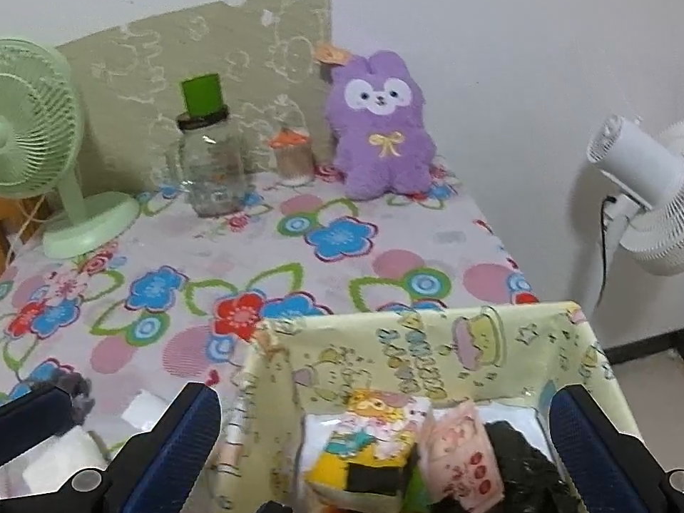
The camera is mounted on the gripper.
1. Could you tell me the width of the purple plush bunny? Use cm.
11.9
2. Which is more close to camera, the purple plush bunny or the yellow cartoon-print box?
yellow cartoon-print box
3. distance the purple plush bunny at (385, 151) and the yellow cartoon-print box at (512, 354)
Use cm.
36.2
